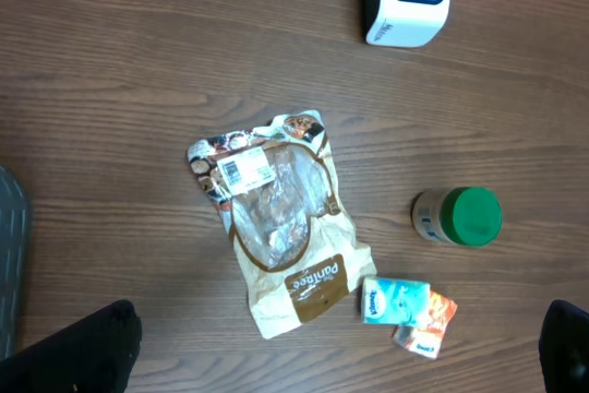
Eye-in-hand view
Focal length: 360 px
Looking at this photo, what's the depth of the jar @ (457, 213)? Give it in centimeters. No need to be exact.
38 cm.
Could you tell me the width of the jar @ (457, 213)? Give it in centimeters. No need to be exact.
6 cm or so.
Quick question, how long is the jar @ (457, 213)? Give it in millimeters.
Approximately 102 mm.
